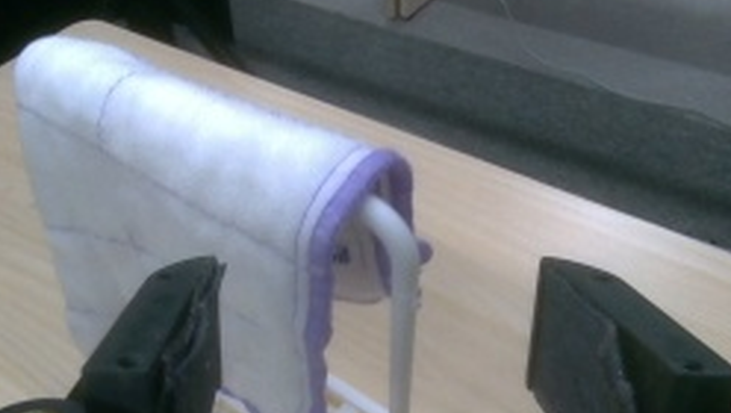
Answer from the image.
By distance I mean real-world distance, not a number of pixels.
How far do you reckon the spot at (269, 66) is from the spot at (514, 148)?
68.0 cm

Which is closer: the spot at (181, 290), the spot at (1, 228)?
The spot at (181, 290)

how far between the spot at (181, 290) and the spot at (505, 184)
38.6 cm

